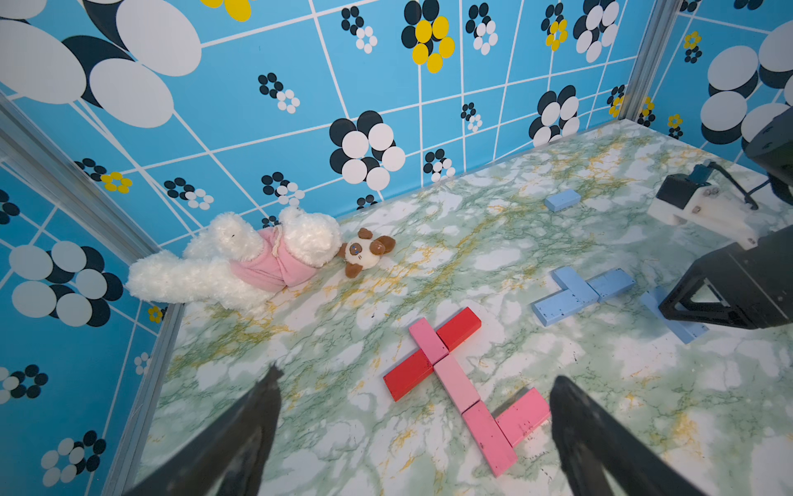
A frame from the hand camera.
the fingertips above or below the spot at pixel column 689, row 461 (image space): above
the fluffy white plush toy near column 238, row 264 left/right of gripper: left
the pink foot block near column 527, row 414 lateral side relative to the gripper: right
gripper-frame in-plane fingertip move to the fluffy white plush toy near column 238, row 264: 248 mm left, 130 mm down
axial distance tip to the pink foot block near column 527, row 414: 131 mm
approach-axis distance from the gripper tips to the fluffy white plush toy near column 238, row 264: 277 mm
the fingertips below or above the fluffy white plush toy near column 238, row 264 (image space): below
